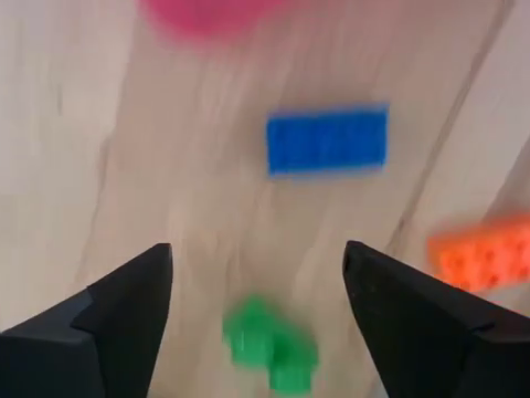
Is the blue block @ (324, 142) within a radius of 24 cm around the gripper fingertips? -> Yes
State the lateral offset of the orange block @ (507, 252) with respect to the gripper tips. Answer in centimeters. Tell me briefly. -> 15.2 cm to the right.
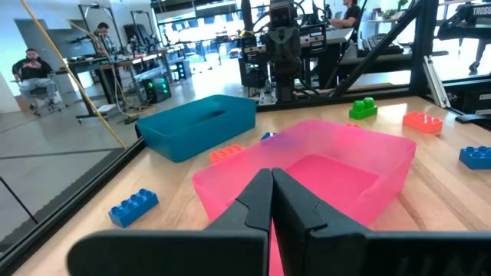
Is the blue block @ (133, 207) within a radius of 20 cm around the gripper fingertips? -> No
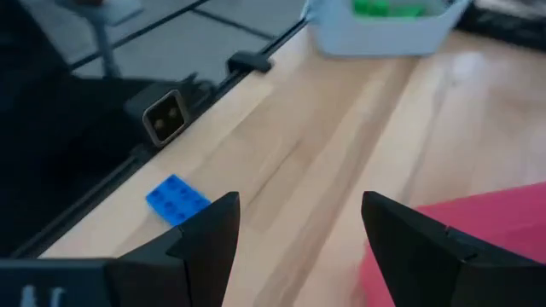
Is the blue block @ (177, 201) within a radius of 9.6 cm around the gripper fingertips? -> No
